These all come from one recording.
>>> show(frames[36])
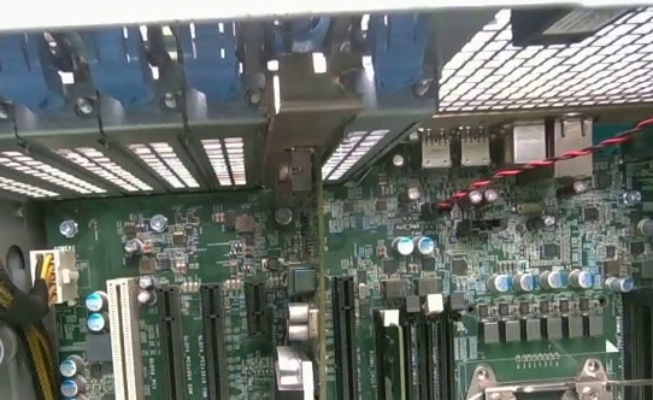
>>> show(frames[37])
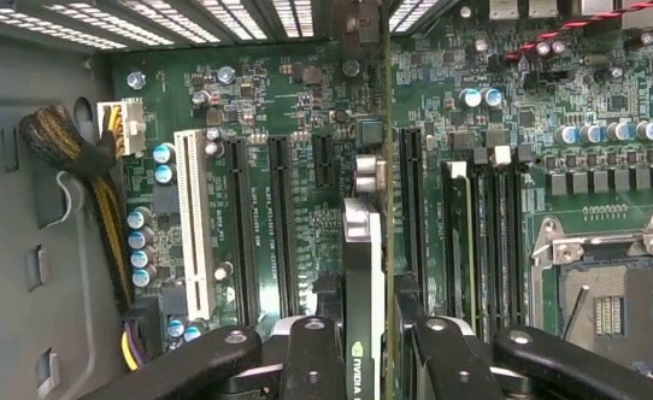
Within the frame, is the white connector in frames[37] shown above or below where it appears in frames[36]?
Above.
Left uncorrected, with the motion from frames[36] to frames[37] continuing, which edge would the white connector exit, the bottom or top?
Top.
